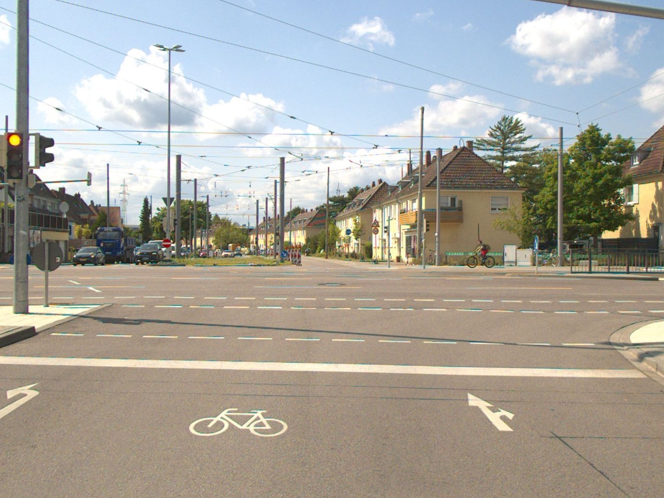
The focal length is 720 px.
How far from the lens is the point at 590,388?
25.6ft

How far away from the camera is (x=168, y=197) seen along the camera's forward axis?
49.5m

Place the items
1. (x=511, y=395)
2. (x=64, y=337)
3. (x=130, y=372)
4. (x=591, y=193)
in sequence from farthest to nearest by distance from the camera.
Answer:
(x=591, y=193) → (x=64, y=337) → (x=130, y=372) → (x=511, y=395)

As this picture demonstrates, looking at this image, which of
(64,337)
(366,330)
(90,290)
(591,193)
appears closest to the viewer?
(64,337)

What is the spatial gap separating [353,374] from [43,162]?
26.6 feet

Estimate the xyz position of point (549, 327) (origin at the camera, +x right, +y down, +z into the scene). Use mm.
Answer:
(3852, 1324, 12722)

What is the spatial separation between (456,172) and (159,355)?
57200 mm

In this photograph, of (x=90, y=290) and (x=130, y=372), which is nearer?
(x=130, y=372)

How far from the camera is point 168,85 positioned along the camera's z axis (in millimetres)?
49209

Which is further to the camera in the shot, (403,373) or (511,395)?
(403,373)

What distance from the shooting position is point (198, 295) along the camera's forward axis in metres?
17.6

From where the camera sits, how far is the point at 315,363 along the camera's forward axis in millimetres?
8822

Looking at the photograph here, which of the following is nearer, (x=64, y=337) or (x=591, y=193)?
(x=64, y=337)

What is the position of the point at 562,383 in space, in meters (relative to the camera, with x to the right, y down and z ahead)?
(2.55, 1.42, 7.92)

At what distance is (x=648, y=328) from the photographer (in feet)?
41.0

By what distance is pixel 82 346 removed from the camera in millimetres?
9820

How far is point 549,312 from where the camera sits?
1520 cm

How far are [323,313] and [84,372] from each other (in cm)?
661

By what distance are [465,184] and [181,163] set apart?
24.6 m

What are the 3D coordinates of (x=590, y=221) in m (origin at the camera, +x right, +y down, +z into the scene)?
(17.89, -1.83, 49.45)

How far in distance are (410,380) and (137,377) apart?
2.97 meters

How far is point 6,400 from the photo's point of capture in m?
6.68

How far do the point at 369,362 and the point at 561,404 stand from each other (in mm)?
2789
